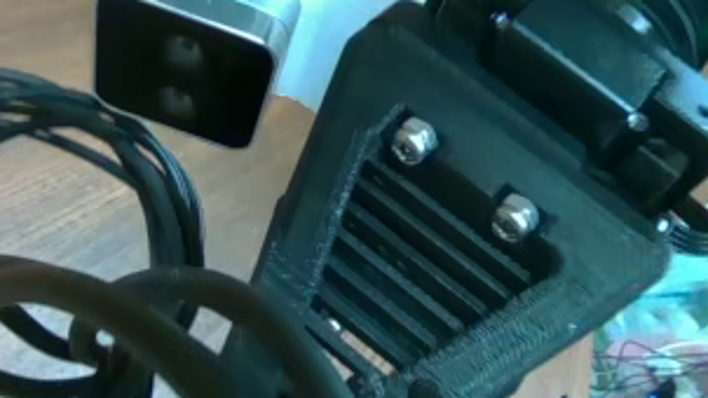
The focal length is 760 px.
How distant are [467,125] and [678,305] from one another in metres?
2.50

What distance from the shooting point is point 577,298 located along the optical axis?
0.12m

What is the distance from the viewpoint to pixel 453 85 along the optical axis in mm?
127

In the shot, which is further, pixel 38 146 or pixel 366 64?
pixel 38 146

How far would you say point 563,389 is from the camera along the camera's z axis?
712 millimetres

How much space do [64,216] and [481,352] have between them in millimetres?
303

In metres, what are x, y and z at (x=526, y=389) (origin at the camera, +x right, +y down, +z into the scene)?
(0.148, 0.162, 0.654)

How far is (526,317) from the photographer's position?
4.70 inches

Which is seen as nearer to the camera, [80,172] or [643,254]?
[643,254]

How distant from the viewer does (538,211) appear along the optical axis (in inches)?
4.82

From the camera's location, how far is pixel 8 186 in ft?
1.18

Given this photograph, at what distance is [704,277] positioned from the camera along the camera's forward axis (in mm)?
2337

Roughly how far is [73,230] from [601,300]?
0.31 m

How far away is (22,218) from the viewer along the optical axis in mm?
359

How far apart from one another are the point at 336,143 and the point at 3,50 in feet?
1.10

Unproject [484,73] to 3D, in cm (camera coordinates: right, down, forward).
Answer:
(2.3, -2.2, 13.1)

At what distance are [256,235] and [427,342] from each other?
0.36 metres

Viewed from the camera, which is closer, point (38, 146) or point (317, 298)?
point (317, 298)

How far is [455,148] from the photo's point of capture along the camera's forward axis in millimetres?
126

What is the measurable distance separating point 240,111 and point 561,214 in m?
0.08

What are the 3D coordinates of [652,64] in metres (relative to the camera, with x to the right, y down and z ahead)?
(0.052, -0.024, 0.129)
